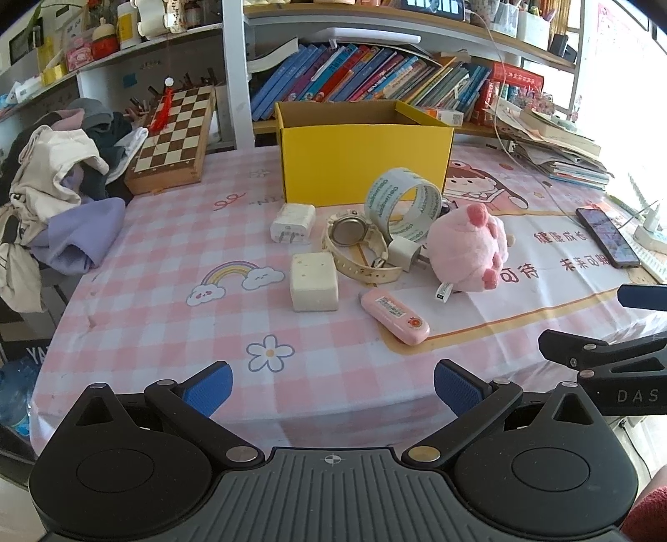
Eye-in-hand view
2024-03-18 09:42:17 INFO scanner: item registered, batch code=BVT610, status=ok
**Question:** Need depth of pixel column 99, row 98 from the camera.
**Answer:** I'd say 53.5 centimeters.

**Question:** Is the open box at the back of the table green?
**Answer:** No, it is yellow.

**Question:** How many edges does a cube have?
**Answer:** A cube has twelve edges.

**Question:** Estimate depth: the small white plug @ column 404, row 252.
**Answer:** It's about 31.7 centimeters away.

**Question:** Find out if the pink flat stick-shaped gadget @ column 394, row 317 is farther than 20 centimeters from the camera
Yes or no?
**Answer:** Yes

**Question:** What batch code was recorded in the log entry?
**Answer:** BVT610

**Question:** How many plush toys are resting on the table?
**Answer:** There is one plush toy on the table.

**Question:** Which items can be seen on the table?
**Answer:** The table holds a yellow box, a roll of tape, a watch, a pink plush toy, white chargers, a pink stick-shaped object, a phone, a chessboard, clothes and a stack of papers.

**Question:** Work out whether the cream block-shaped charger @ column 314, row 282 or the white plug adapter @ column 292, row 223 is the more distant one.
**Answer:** Probably the white plug adapter.

